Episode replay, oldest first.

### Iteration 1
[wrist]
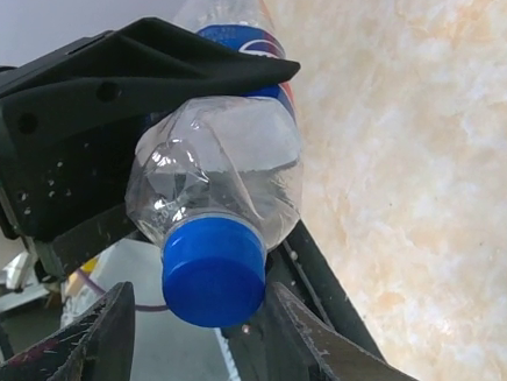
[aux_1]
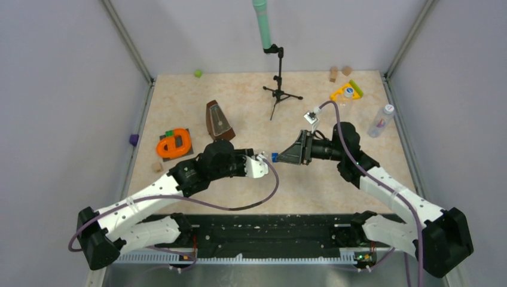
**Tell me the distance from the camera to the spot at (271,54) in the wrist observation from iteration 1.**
24.3 centimetres


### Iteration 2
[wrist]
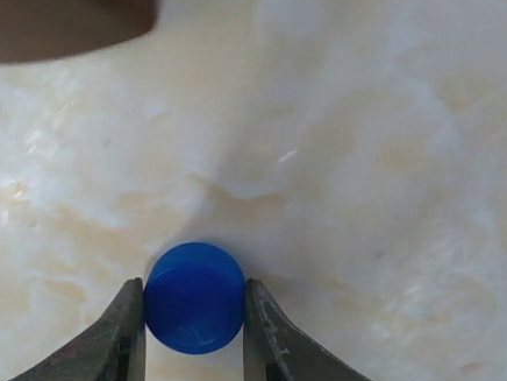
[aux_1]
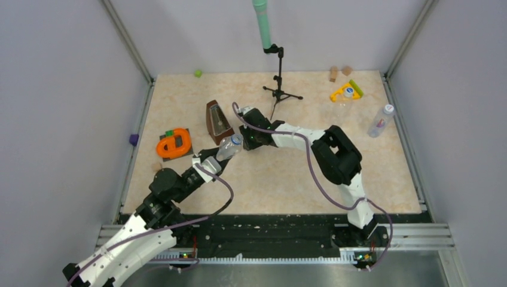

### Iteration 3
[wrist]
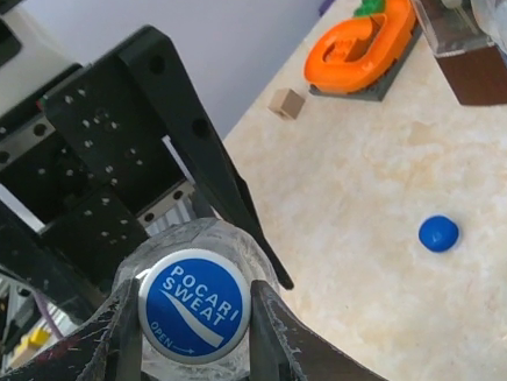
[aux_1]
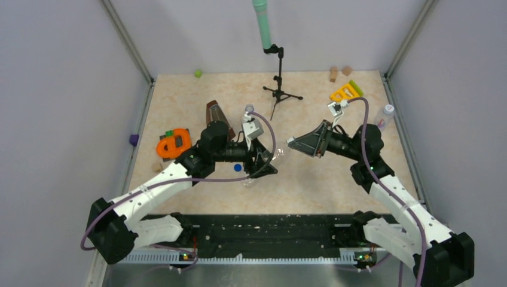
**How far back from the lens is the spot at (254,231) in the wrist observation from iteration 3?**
22.2 centimetres

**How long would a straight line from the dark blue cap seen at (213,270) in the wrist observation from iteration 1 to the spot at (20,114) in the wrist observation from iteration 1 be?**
9.2 centimetres

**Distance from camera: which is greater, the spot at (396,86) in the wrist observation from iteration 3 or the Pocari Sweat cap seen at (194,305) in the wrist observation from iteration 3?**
the spot at (396,86) in the wrist observation from iteration 3

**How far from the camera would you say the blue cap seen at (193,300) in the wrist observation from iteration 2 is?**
13.5 centimetres

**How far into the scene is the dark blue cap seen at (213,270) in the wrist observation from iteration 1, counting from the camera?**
13.4 centimetres

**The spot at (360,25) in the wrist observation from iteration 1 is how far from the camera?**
49.0 centimetres

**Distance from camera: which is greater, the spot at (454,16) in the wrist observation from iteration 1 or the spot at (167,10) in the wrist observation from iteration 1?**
the spot at (167,10) in the wrist observation from iteration 1

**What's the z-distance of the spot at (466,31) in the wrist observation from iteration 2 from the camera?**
13.4 centimetres

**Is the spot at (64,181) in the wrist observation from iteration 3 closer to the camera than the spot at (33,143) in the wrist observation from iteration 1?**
no

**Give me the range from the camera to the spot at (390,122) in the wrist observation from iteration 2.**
13.9 centimetres

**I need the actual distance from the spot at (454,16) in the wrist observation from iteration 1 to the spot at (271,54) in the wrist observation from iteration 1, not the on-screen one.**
22.3 centimetres

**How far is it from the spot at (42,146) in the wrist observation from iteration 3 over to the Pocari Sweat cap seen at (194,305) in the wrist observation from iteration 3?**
12.7 centimetres

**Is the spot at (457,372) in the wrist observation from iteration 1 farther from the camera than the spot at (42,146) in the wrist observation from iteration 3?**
yes

